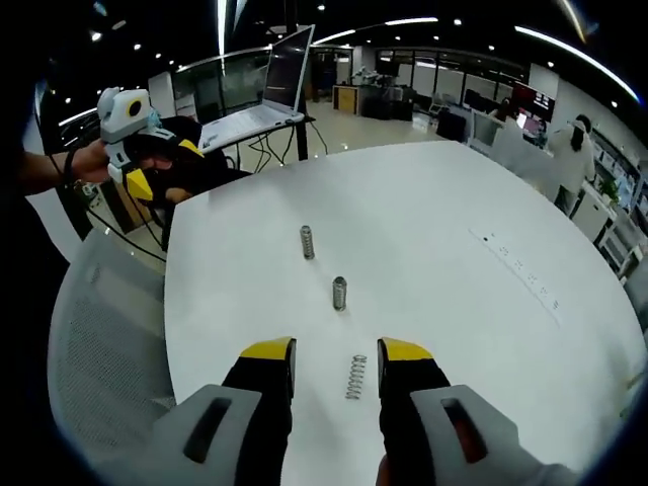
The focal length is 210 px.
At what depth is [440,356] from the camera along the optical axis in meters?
0.215

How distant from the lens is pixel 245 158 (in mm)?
2456

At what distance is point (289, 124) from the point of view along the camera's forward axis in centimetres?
43.4

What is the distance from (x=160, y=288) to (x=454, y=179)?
0.756 m

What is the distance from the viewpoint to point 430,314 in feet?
0.845

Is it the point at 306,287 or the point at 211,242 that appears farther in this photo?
the point at 211,242

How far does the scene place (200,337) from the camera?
231mm

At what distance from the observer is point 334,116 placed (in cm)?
435.3

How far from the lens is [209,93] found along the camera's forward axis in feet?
13.101

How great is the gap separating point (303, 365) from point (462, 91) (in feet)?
19.816

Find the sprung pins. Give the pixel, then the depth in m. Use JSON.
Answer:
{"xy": [306, 242], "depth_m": 0.304}

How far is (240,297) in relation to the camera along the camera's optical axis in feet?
0.918

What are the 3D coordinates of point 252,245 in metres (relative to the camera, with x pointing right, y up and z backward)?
(-0.138, 0.004, -0.352)

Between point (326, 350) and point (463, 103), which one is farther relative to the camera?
point (463, 103)

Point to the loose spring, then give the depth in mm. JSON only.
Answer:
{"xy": [354, 376], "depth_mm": 207}

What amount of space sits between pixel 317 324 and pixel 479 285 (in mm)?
260

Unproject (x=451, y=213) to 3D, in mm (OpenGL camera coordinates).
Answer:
(259, 76, -414)

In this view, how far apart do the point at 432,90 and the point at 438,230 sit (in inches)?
223.12

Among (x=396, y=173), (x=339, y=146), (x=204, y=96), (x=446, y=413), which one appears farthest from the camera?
(x=204, y=96)
